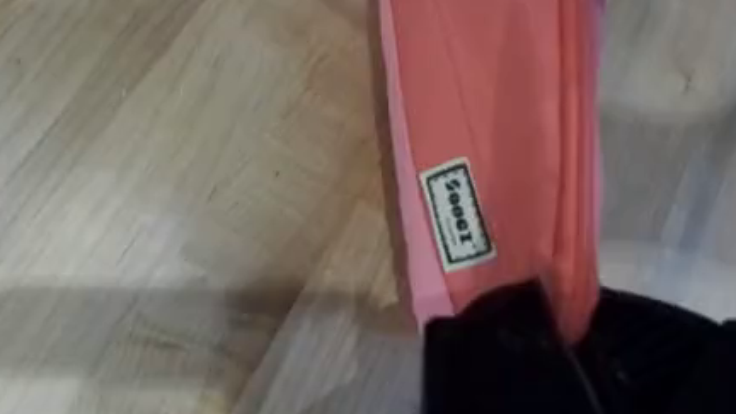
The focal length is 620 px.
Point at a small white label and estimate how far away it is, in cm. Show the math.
Location: (462, 239)
Edges: (441, 166), (471, 265)
Size in the image = √((471 − 441)² + (265 − 166)²) = 103 px
True size ≈ 3.6 cm
Depth = focal length × true size / size in the image = 620 × 3.6 / 103 = 21.7 cm
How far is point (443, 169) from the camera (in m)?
0.217
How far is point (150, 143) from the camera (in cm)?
22.9
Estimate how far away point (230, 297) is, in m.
0.229
